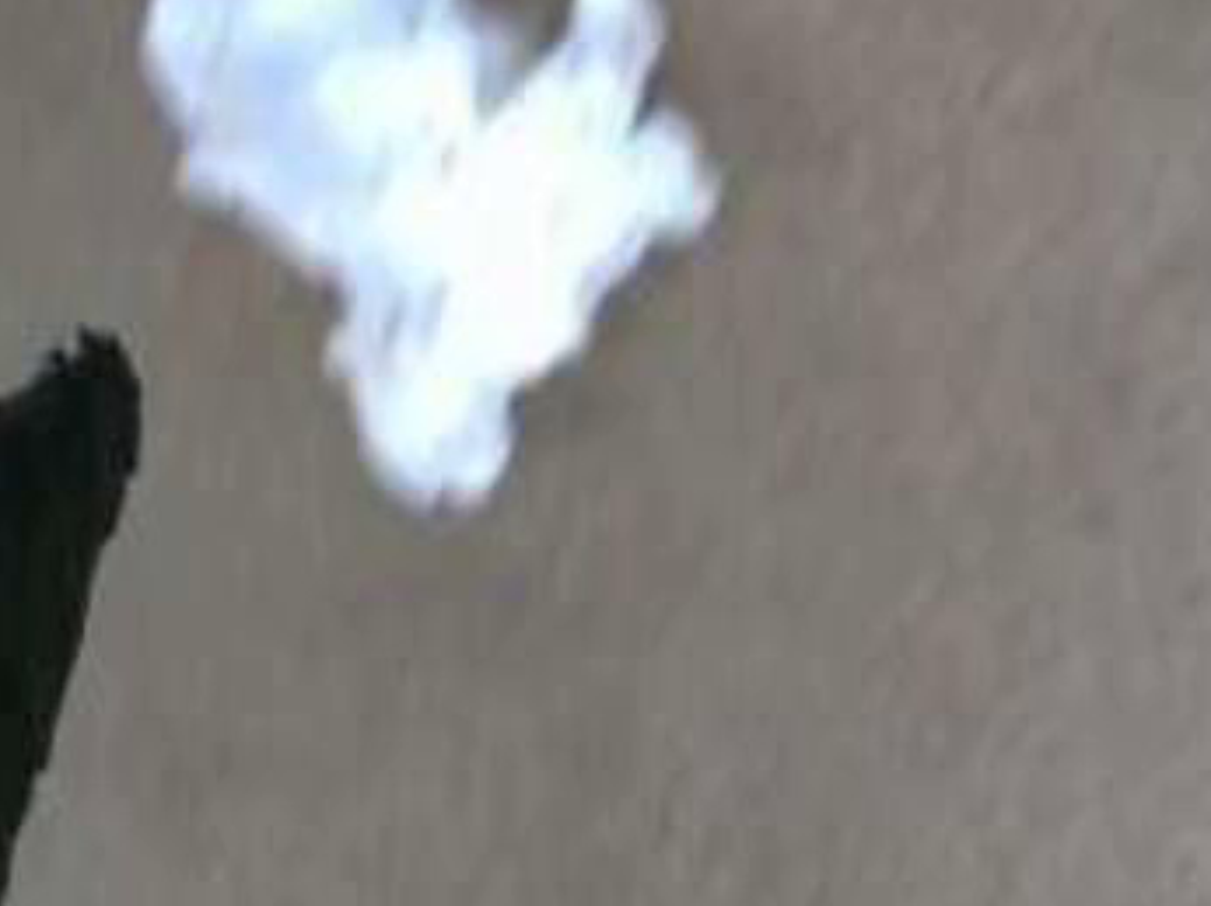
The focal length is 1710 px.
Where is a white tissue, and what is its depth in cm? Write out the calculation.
Location: (467, 183)
Endpoints: (270, 244), (687, 124)
Span in the image = sqrt((687 - 270)^2 + (244 - 124)^2) = 434 px
Actual span ≈ 7.5 cm
Depth = focal length * actual span / span in the image = 1710 * 7.5 / 434 = 29.6 cm
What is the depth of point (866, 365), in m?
0.323
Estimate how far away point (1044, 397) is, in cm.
32.8
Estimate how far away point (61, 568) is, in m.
0.114
